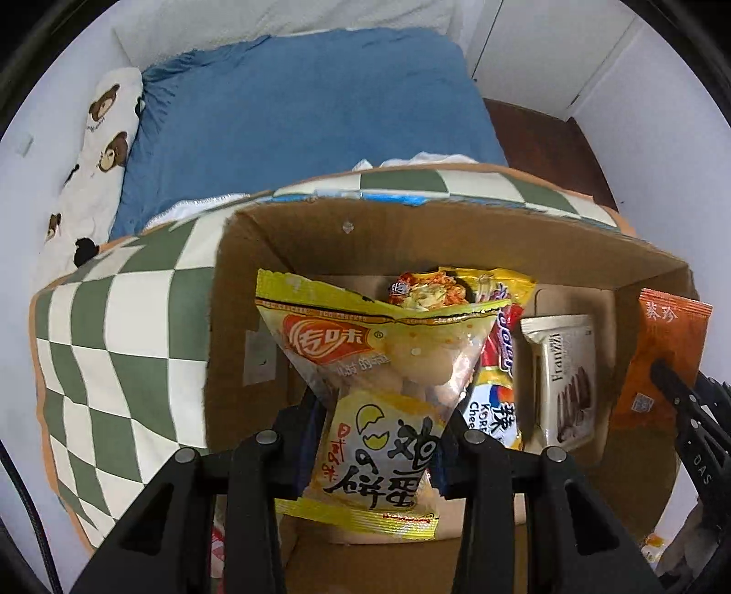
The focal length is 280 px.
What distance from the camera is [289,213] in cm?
11.1

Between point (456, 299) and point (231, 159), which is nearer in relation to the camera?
point (456, 299)

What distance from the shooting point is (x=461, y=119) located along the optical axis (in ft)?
2.121

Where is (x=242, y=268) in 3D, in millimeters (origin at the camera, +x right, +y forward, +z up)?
(-58, 122, 19)

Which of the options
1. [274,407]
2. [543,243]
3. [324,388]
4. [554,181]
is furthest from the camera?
[554,181]

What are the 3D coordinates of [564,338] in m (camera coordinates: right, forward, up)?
(0.150, 0.173, -0.022)

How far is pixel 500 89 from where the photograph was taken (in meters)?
1.136

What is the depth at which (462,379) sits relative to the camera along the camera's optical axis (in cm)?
8.4

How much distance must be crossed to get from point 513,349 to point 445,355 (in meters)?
0.132

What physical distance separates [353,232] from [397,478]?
10.6cm

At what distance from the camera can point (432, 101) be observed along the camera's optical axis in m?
0.650

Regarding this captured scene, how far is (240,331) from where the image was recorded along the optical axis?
12.6 centimetres

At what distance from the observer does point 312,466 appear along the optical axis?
0.080 m

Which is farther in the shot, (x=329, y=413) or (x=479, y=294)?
(x=479, y=294)

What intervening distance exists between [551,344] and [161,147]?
3.453ft

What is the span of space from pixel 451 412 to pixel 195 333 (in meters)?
0.188

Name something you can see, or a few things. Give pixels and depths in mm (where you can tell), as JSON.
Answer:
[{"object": "blue-sheeted bed", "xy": [297, 109], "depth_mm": 633}, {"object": "cardboard box", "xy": [457, 236], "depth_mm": 131}, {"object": "green-checked cushion", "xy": [119, 329]}]

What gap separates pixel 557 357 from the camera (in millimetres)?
172
